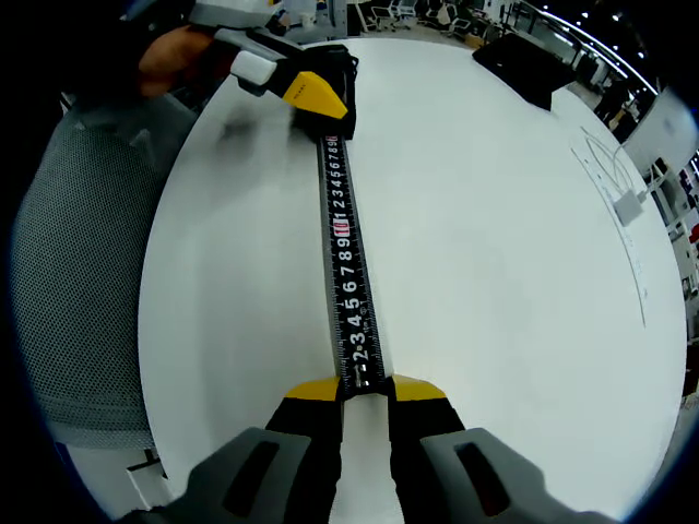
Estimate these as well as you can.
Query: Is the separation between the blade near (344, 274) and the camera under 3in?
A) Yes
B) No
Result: B
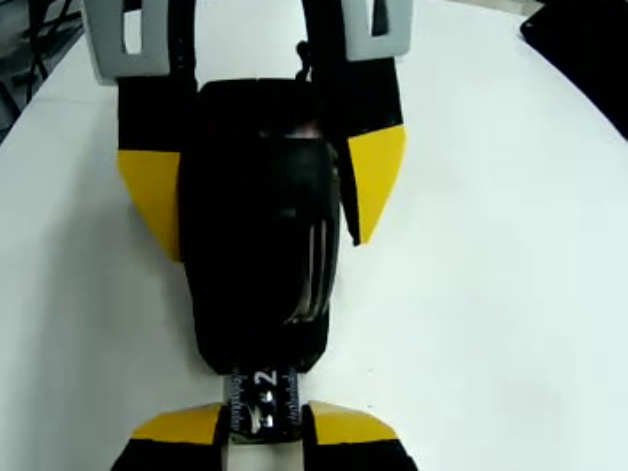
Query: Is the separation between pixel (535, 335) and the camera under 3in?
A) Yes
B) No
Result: B
